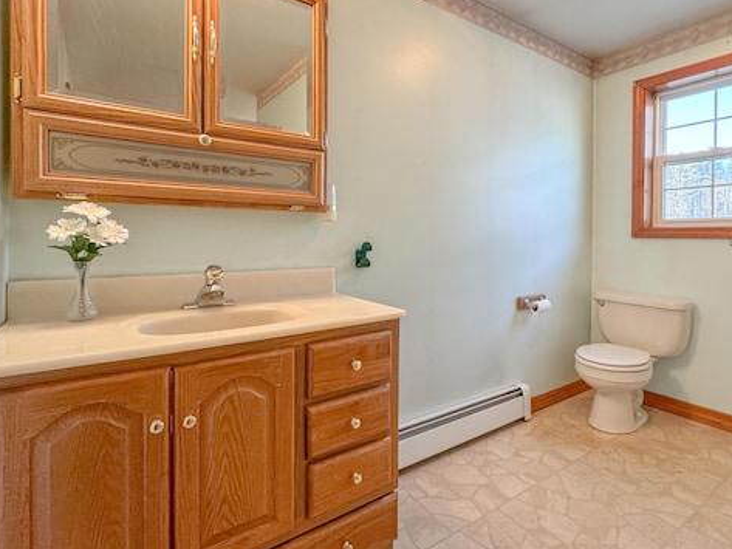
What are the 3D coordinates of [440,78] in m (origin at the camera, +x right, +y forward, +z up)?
(0.38, 1.92, 1.00)

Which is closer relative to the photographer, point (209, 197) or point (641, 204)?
point (209, 197)

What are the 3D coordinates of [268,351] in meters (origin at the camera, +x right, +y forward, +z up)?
(-0.25, 1.11, -0.20)

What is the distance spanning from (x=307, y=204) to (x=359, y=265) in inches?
14.6

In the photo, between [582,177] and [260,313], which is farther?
[582,177]

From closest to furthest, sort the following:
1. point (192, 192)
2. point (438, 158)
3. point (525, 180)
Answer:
point (192, 192) → point (438, 158) → point (525, 180)

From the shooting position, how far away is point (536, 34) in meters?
2.26

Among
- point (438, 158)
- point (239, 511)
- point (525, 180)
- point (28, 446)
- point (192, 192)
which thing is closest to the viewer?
point (28, 446)

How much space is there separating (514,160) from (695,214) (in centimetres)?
120

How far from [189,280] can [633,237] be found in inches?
103

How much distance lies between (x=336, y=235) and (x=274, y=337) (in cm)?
71

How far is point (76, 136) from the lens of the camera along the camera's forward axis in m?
1.19

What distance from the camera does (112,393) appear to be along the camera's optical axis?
0.93 metres

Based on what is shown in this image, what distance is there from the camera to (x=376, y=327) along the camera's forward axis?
4.24 ft

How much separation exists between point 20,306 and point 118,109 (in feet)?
2.09

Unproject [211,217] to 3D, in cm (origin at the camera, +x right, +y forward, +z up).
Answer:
(-55, 148, 22)

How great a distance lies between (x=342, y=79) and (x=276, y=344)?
1.16 meters

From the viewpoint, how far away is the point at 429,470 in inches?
75.6

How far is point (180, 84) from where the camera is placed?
1.31 metres

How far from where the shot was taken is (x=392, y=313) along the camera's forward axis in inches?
51.6

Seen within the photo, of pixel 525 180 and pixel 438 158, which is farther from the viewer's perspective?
pixel 525 180

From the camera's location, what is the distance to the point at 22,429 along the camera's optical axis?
0.86m

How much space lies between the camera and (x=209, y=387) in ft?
3.38
